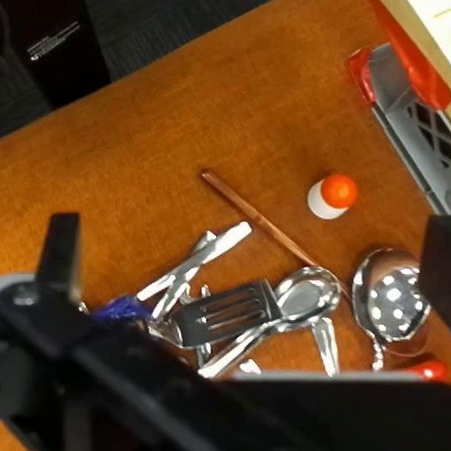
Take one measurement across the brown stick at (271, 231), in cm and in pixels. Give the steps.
Actual size ≈ 12.5 cm
Endpoints: (201, 171), (312, 266)
Size in pixels = √((312 - 201)² + (266 - 171)²) = 146 px
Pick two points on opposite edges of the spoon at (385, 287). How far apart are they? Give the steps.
Actual size ≈ 7.7 cm
Endpoints: (375, 250), (400, 342)
Size in pixels = √((400 - 375)² + (342 - 250)²) = 95 px
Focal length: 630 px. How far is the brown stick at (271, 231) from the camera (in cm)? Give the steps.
Distance = focal length · actual size / size in pixels = 630 · 12.5 / 146 = 53.9 cm
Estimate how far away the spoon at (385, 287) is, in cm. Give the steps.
Distance = focal length · actual size / size in pixels = 630 · 7.7 / 95 = 51.1 cm
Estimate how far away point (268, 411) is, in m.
0.09
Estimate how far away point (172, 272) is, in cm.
53.8
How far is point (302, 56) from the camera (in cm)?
60.4
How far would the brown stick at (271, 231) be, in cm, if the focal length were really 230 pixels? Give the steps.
Distance = focal length · actual size / size in pixels = 230 · 12.5 / 146 = 19.7 cm
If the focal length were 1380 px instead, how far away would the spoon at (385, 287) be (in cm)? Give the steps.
Distance = focal length · actual size / size in pixels = 1380 · 7.7 / 95 = 111.9 cm
